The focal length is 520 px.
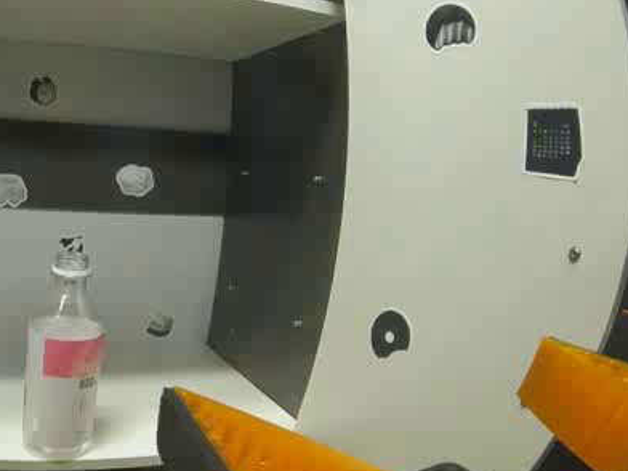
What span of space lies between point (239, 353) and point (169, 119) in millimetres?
342

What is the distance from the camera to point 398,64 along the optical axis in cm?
37.8

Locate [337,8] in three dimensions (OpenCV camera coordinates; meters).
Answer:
(0.040, -0.226, 0.438)

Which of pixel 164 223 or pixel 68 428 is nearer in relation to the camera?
pixel 68 428

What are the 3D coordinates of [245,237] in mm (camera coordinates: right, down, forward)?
(-83, 3, 621)

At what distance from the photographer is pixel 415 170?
0.371 meters

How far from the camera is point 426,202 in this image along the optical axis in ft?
1.190

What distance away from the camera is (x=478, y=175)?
1.062 ft

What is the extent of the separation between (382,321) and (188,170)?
37.1 cm

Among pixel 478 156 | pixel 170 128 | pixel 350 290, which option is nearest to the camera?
pixel 478 156

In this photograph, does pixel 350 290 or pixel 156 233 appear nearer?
pixel 350 290

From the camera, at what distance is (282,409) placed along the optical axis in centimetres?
51.0

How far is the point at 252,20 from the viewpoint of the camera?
1.513ft

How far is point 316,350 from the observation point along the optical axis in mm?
468

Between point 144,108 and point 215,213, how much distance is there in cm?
18.2

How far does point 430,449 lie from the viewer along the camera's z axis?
0.327 metres

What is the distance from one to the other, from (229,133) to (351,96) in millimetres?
274
